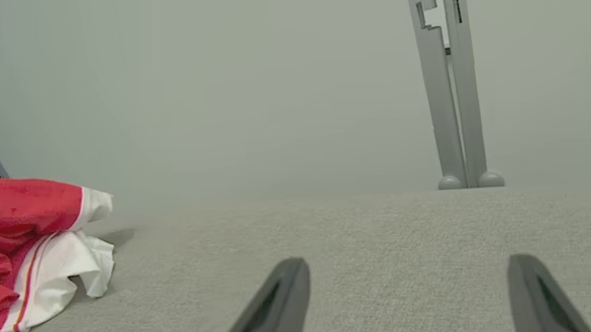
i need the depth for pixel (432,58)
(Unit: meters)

About 0.723m.

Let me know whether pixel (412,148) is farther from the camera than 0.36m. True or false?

True.

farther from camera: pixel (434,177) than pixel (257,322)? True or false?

True.

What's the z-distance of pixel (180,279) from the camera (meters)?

About 0.430m.

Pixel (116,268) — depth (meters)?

About 0.496m.

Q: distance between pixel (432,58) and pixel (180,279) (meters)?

About 0.485m.

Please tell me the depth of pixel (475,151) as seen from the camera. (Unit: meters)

About 0.748m.

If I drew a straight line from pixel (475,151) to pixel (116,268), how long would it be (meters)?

About 0.525m.

